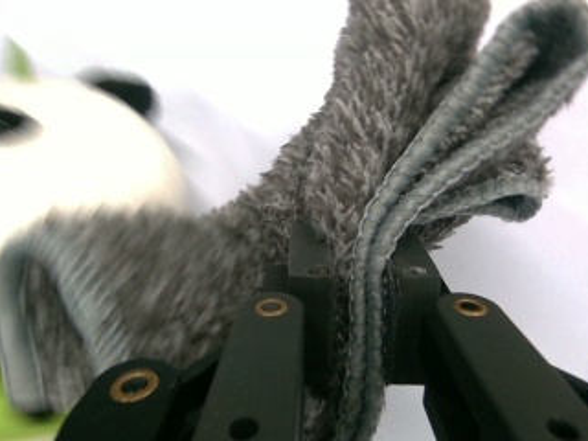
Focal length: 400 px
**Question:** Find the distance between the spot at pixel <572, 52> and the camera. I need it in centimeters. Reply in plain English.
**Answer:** Seen from the camera, the spot at pixel <572, 52> lies at a depth of 7.3 cm.

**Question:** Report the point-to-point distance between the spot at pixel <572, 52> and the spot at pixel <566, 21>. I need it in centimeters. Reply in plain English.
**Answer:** The Euclidean distance from the spot at pixel <572, 52> to the spot at pixel <566, 21> measures 0.6 cm.

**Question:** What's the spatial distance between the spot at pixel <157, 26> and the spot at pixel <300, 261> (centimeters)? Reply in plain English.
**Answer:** The segment joining the spot at pixel <157, 26> and the spot at pixel <300, 261> has a length of 22.3 cm.

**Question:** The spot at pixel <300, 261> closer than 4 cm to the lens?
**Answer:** No

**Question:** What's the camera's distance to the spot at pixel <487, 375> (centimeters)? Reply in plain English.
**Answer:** Relative to the camera, the spot at pixel <487, 375> sits at a depth of 5.3 cm.

